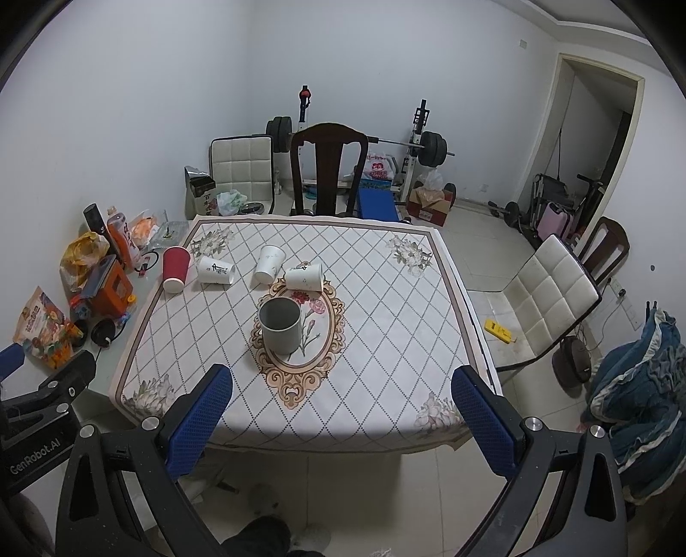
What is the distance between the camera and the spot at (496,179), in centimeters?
The camera is 248.8 centimeters from the spot at (496,179).
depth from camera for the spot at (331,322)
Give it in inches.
Its depth is about 24.7 inches.
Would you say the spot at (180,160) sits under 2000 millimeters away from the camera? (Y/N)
Y
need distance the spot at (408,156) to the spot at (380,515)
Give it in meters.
~2.623 meters
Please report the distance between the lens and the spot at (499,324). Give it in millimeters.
1049 millimeters.
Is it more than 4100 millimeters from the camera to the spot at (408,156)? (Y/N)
N
